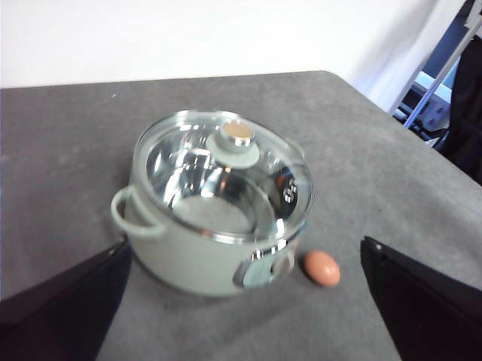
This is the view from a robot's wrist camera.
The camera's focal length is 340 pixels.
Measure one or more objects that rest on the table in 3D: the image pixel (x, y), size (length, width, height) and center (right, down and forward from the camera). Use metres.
- brown egg: [319, 265]; [0.058, 0.038, 0.035]; [0.121, 0.138, 0.518] m

